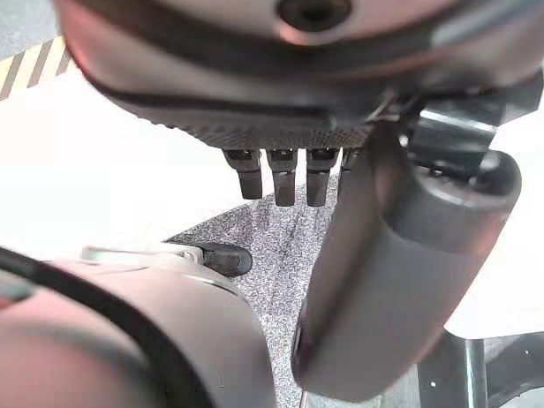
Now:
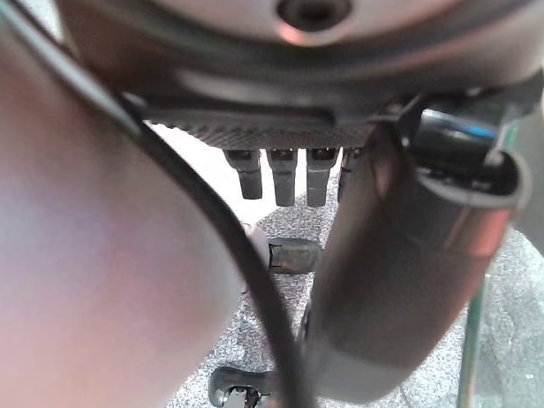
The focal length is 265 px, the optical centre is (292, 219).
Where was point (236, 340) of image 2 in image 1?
hidden
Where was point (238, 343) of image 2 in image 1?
hidden
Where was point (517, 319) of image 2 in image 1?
hidden
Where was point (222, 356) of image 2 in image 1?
hidden
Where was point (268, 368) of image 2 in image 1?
hidden
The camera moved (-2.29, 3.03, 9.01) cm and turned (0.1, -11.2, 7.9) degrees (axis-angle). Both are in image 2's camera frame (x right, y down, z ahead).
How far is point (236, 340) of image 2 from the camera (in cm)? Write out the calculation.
In image 1: hidden, so can't triangulate
Depth ≈ 53.0 cm
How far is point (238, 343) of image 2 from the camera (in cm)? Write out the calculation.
In image 1: hidden, so can't triangulate
Depth ≈ 53.0 cm
